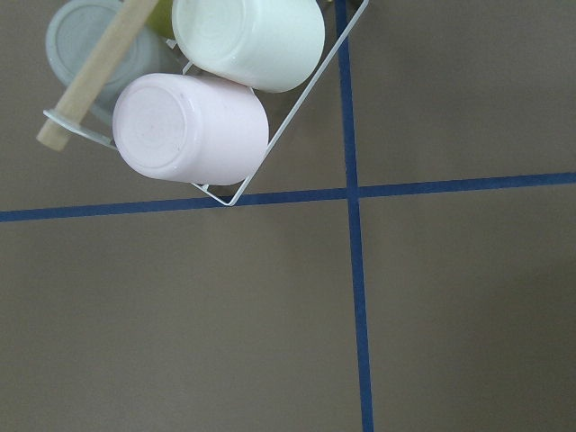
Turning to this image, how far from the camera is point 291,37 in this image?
0.25 meters

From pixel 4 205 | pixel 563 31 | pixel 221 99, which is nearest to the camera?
pixel 221 99

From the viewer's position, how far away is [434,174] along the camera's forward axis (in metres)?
0.37

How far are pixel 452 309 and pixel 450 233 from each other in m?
0.07

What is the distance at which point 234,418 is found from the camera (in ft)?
1.26

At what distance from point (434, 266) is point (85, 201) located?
0.33 metres

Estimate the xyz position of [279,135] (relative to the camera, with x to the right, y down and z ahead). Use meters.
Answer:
(-0.008, -0.075, 0.380)

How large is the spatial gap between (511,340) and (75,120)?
0.37 m

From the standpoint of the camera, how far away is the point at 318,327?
377 mm

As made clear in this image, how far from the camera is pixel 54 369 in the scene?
40.0cm

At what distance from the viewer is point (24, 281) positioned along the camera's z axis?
404 millimetres

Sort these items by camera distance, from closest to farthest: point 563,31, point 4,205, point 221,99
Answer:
point 221,99, point 563,31, point 4,205

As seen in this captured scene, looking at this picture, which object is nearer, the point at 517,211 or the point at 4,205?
the point at 517,211

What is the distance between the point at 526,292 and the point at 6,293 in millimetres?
481

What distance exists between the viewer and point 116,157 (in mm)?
396

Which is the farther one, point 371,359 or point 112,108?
point 371,359

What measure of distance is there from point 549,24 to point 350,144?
0.20 metres

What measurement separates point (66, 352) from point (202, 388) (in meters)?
0.14

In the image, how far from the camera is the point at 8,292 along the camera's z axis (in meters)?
0.41

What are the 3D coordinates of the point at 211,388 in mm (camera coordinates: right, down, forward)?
(-71, 157, 386)

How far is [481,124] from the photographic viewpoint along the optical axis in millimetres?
367

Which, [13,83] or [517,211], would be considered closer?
[517,211]

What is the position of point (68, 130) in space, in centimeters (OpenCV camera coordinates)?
(-11.6, -4.7, 22.0)
